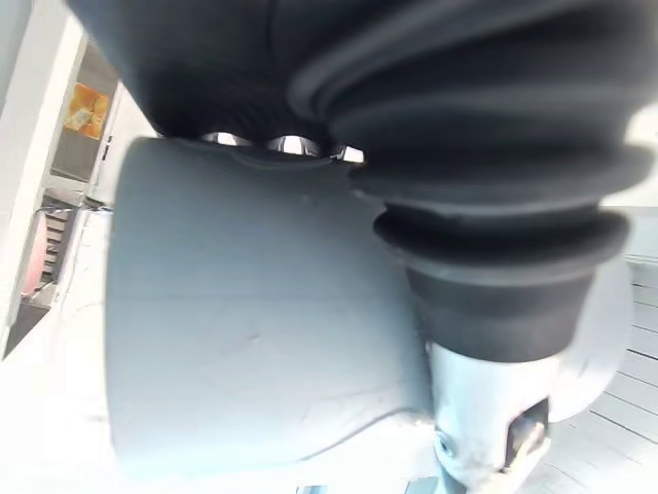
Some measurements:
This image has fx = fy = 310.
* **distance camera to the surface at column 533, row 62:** 4.1 cm
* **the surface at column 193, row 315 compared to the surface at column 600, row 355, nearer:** the surface at column 193, row 315
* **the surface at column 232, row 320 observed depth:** 6.6 cm
